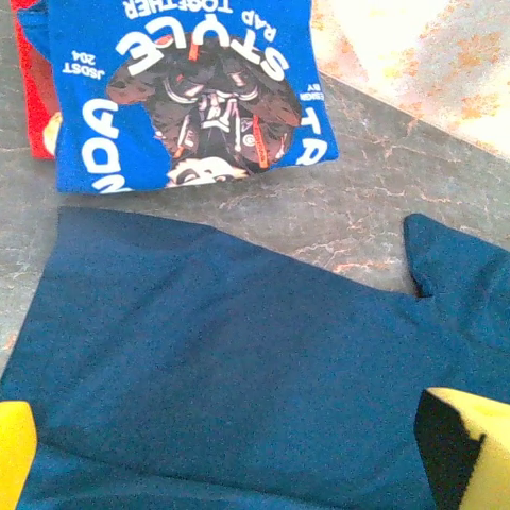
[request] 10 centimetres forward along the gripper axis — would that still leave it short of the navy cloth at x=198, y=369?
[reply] yes
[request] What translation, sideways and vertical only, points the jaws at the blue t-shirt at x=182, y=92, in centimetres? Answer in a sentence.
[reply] In the plane at right angles to the fingers, the tool must move to align with the blue t-shirt at x=182, y=92 by 3.6 centimetres to the left and 4.3 centimetres up.
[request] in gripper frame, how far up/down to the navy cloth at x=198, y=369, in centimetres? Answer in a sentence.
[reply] For the arm to point straight at the navy cloth at x=198, y=369, its up/down shift in gripper coordinates is 17.6 centimetres down.
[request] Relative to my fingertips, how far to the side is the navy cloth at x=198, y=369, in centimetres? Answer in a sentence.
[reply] Seen from the wrist camera, the navy cloth at x=198, y=369 is offset from the fingertips by 2.2 centimetres to the left.
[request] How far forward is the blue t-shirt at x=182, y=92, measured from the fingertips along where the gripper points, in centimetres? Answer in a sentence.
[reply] Depth-wise, along the approach, the blue t-shirt at x=182, y=92 lies in front of the fingers by 30.3 centimetres.
